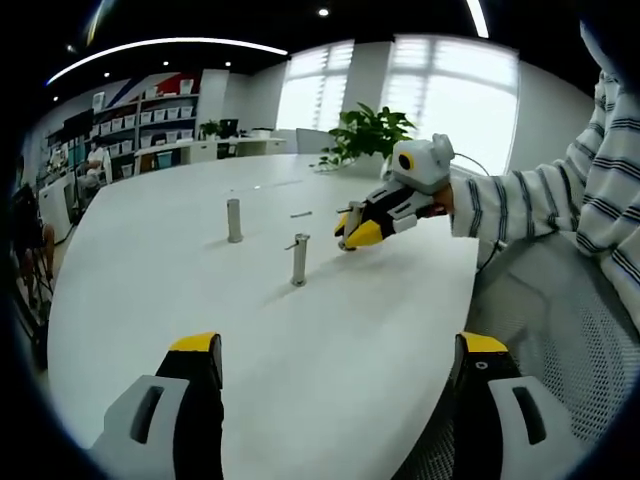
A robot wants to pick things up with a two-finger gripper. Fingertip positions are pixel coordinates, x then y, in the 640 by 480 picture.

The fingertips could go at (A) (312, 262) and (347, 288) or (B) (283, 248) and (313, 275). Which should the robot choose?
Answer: B

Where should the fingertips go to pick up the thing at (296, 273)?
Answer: [[284, 249], [316, 271]]

